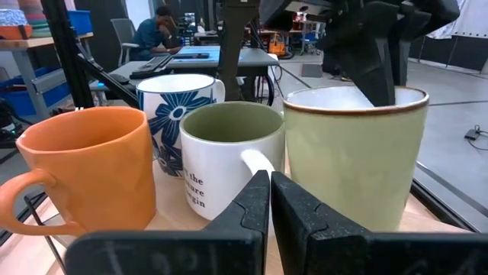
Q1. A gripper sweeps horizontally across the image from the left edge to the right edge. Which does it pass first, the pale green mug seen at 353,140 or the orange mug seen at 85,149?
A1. the orange mug

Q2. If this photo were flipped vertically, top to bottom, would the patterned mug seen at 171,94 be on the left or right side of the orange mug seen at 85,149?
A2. right

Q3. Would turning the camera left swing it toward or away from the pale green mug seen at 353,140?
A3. away from

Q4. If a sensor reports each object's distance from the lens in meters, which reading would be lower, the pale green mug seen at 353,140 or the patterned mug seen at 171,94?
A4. the pale green mug

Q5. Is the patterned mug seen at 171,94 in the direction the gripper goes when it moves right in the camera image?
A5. no

